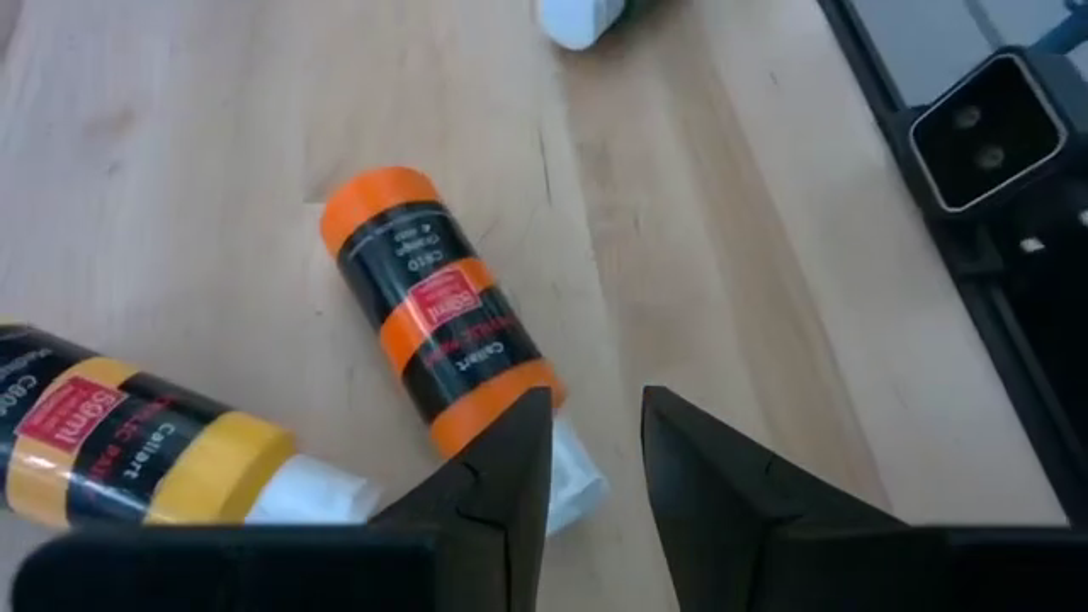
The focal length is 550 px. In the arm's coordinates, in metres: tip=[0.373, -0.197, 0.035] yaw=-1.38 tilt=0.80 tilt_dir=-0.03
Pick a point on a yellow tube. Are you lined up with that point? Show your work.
Yellow tube: pixel (130, 451)
Spot straight below the gripper: (568, 434)
Gap right in the picture ≈ -0.088 m
Gap up in the picture ≈ -0.009 m
Picture right, in the arm's axes = (cos(yaw), sin(yaw)) = (cos(-1.38), sin(-1.38)) = (0.190, -0.982)
Picture up, in the arm's axes = (-sin(yaw), cos(yaw)) = (0.982, 0.190)
Move = gap right × picture right + gap up × picture up = -0.088 × (0.190, -0.982) + (-0.009) × (0.982, 0.190) = (-0.026, 0.085) m
Goal = tip + move = (0.373, -0.197) + (-0.026, 0.085) = (0.347, -0.112) m
Distance to move = √((-0.026)² + 0.085²) = 0.089 m
Lined up (within 0.02 m)? 0.089 ≥ 0.02, so no
